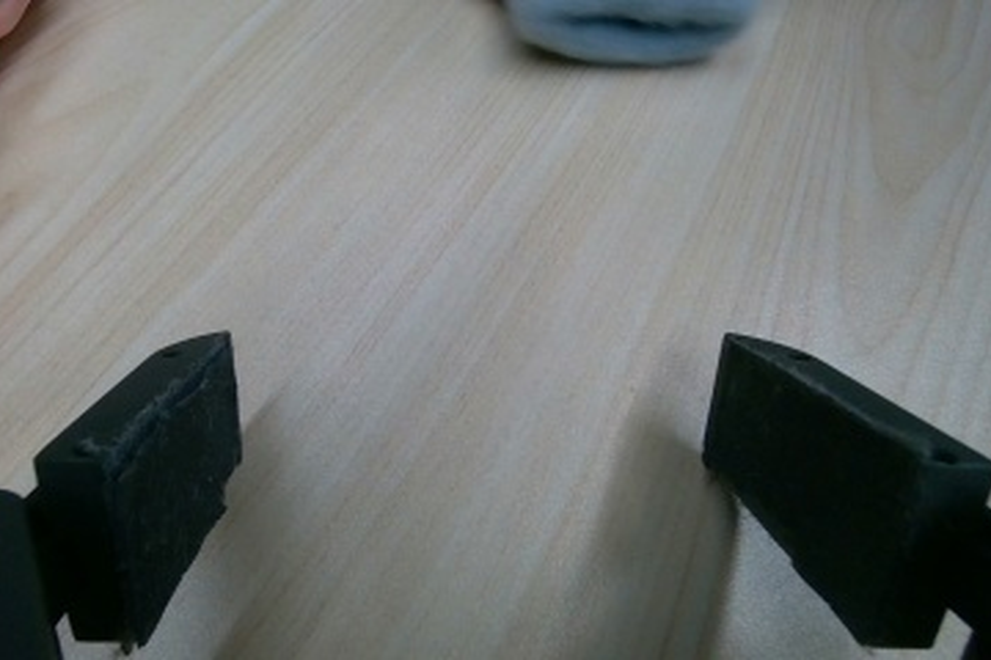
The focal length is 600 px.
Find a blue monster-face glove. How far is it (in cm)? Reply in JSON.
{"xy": [645, 34], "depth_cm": 14.3}
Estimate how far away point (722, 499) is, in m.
0.10
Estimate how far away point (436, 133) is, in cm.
13.9
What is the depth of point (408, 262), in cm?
12.2
